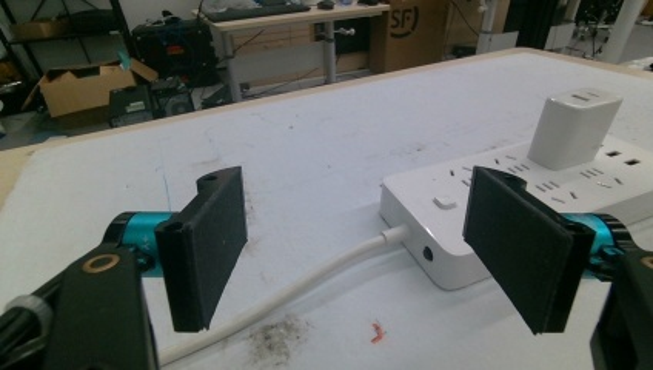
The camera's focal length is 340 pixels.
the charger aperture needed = 5.0 centimetres
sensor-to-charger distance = 22.8 centimetres
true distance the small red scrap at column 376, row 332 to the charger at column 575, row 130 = 19.1 centimetres
